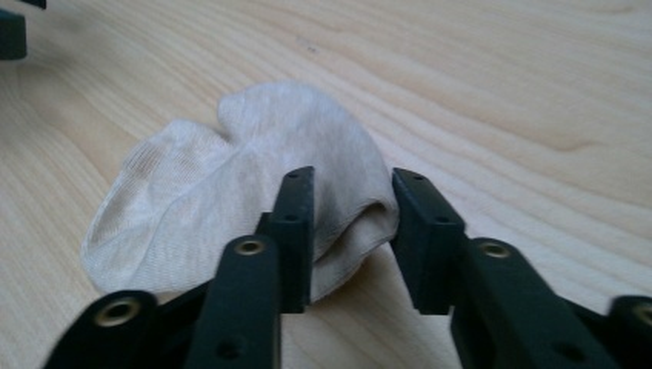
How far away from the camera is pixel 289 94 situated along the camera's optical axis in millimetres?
133

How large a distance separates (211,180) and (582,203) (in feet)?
0.452

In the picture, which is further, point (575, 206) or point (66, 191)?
point (66, 191)

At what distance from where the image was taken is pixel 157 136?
0.143 meters

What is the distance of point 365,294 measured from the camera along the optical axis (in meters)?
0.114

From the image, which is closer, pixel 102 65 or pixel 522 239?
pixel 522 239

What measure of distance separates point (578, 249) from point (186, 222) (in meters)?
0.135

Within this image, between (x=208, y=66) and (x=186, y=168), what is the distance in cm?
7.6

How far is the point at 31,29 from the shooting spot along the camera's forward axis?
0.715 ft

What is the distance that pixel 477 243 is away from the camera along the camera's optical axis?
7.1 centimetres

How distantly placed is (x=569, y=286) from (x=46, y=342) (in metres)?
0.180

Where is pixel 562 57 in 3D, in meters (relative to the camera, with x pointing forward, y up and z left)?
(0.160, 0.062, -0.115)

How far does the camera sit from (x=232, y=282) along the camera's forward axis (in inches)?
2.38

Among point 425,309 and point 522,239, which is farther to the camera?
point 522,239

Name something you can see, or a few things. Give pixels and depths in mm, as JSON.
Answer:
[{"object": "crumpled beige knit sock", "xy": [232, 202], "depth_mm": 112}]

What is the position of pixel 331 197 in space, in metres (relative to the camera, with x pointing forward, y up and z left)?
(0.101, -0.004, -0.002)

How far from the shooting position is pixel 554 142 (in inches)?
5.39

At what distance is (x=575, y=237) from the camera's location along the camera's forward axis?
117 mm
